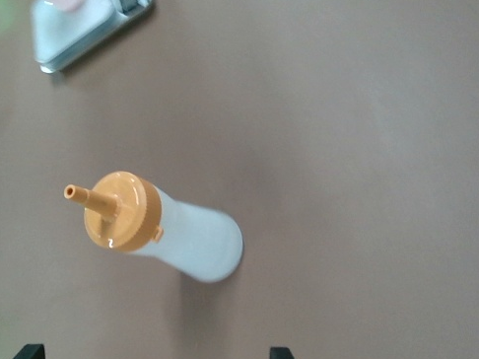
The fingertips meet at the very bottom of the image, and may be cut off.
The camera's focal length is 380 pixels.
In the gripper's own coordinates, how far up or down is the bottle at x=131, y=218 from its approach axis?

1.9 in up

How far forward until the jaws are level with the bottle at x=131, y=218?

3.2 in

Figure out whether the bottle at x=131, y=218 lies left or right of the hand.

Left

